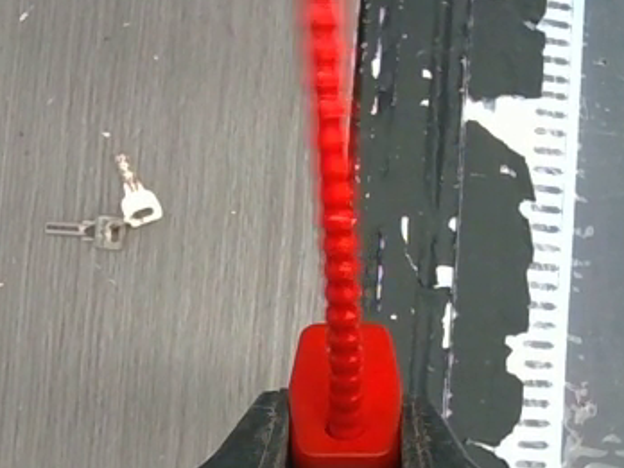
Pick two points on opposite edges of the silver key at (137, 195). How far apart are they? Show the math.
True span ~ 3.6 cm
Opposite edges: (128, 157), (144, 224)
Apparent span = sqrt((144 - 128)**2 + (224 - 157)**2) = 69 px
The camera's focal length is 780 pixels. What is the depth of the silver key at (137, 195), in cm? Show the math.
Distance = focal length * true span / apparent span = 780 * 3.6 / 69 = 40.7 cm
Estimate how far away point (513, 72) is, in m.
0.44
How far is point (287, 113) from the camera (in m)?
0.42
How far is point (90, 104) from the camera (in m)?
0.41
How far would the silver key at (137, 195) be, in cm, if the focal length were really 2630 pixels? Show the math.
Distance = focal length * true span / apparent span = 2630 * 3.6 / 69 = 137.2 cm
